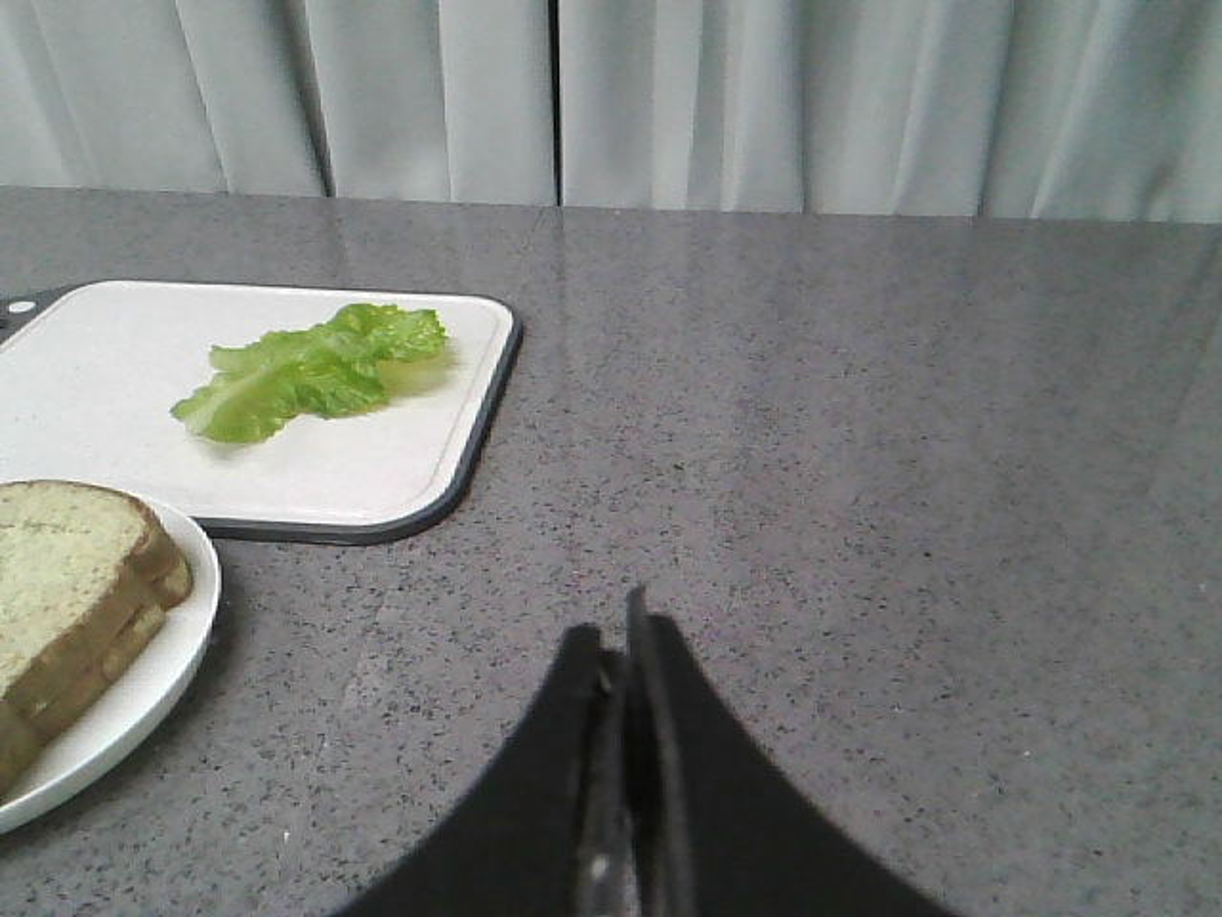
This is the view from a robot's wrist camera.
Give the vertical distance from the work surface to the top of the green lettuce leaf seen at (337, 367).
About 34 mm.
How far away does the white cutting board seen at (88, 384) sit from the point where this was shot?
About 542 mm.
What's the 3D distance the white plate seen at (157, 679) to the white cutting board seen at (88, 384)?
About 252 mm.
